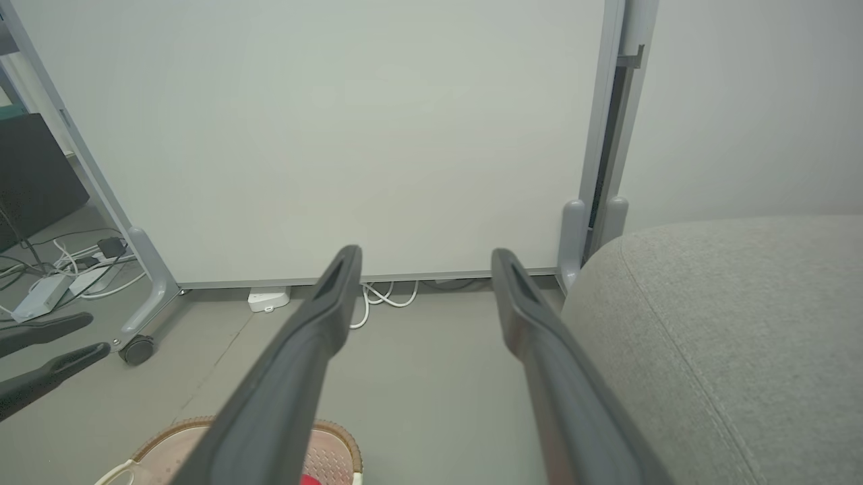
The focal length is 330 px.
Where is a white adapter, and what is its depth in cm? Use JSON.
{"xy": [268, 298], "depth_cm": 81.3}
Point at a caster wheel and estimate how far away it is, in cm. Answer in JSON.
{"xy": [139, 349], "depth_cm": 70.1}
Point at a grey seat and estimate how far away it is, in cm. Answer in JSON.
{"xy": [715, 305], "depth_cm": 24.3}
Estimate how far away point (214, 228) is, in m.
0.720
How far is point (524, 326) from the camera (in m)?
0.077
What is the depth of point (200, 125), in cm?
59.8
